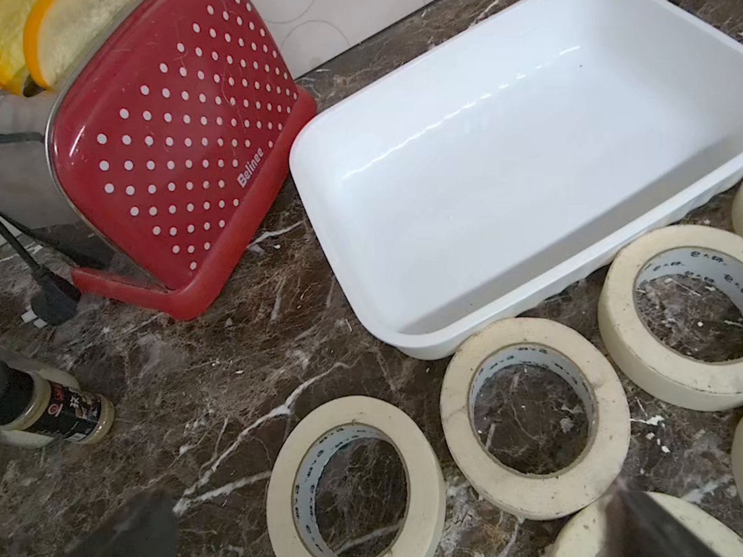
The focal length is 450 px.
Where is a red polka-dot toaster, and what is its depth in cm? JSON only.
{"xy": [180, 115], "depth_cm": 36.0}
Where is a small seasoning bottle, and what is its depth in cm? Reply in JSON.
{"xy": [10, 399], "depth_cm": 32.1}
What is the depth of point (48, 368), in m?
0.396
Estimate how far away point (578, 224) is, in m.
0.383
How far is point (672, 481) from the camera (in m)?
0.284
